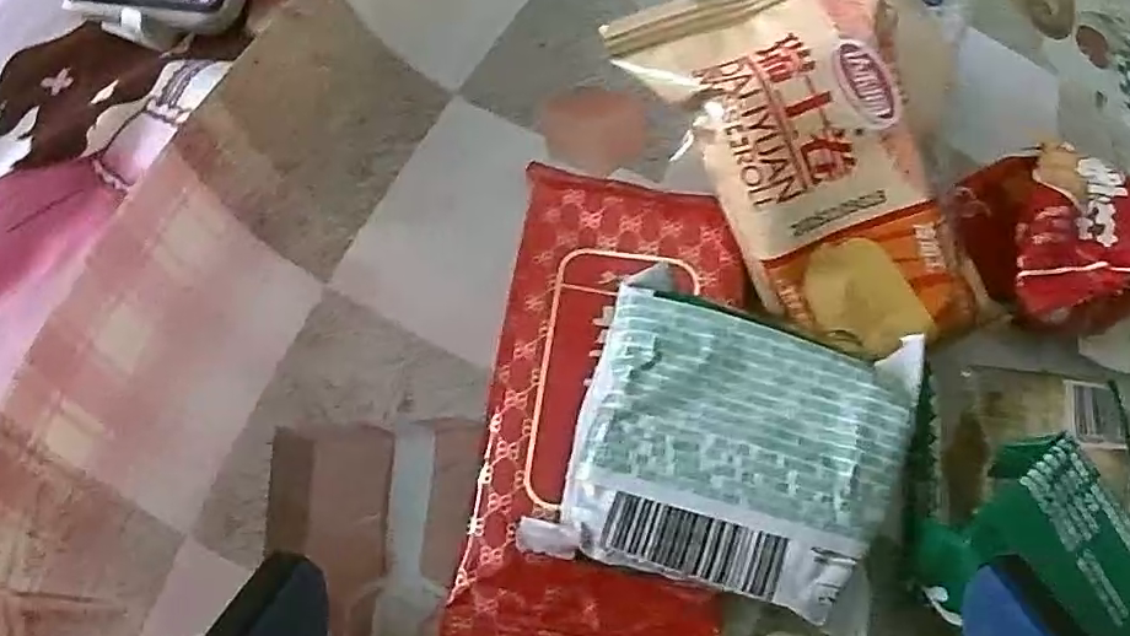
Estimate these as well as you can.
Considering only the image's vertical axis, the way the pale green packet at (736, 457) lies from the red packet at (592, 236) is down.
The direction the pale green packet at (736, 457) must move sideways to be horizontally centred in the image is left.
